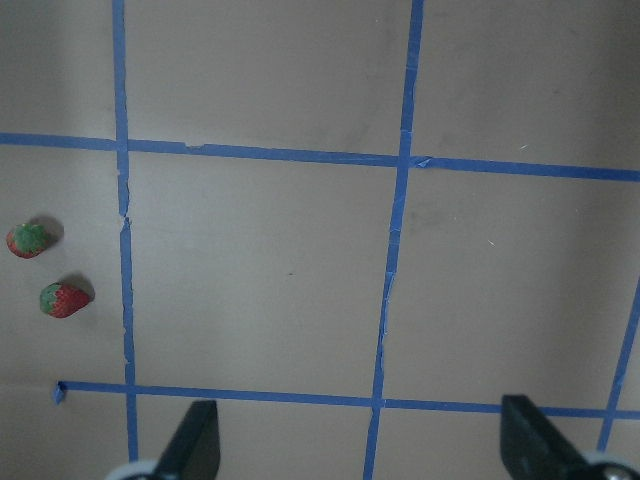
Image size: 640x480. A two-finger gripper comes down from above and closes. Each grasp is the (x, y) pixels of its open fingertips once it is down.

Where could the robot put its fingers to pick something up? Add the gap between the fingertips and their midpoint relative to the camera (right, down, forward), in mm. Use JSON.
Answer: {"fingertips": [[21, 211], [49, 262]], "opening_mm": 50, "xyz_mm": [-253, -4, 410]}

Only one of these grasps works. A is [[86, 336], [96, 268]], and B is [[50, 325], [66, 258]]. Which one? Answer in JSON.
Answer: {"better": "B", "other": "slips"}

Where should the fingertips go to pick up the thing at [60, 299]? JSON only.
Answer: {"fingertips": [[45, 272], [87, 318]]}

